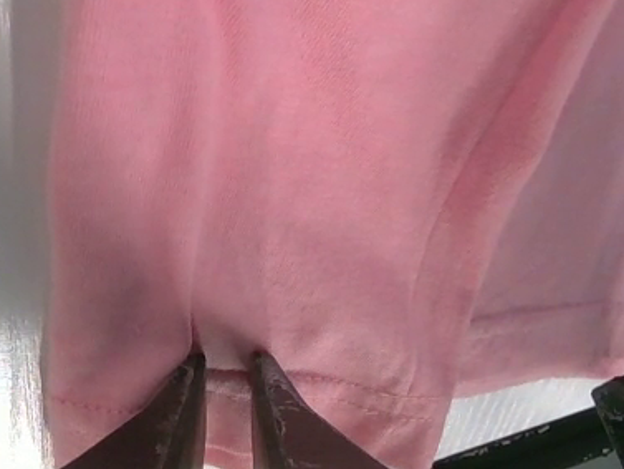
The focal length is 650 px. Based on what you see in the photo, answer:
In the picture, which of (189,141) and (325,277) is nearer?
(189,141)

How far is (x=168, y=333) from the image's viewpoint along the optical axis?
0.134m

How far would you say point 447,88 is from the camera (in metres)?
0.142

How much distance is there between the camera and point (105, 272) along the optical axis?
119 millimetres

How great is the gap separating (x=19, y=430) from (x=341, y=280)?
0.080m

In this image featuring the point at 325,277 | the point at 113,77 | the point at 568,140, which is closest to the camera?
the point at 113,77

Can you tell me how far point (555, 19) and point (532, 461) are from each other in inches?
7.99

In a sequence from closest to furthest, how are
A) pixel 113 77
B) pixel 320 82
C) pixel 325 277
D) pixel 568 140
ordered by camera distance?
pixel 113 77 → pixel 320 82 → pixel 325 277 → pixel 568 140

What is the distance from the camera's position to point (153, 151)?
113 millimetres

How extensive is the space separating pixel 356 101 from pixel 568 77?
5.1cm

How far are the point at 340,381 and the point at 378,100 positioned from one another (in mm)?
74

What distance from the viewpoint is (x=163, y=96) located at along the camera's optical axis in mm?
109

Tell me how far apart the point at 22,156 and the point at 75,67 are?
0.056ft

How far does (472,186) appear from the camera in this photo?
0.519ft

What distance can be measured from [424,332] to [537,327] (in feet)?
0.173

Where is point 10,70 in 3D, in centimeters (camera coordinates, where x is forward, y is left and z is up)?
(9.4, 4.6, 2.5)

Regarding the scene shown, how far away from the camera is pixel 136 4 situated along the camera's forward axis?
0.328 feet

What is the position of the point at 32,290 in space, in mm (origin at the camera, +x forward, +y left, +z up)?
(114, 53, -10)

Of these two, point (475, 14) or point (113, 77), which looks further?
point (475, 14)

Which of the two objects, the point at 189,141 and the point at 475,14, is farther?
the point at 475,14

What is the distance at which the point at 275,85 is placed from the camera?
0.122 metres

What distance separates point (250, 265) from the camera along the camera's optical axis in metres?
0.138

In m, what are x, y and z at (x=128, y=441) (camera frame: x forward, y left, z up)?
(0.087, 0.026, -0.029)
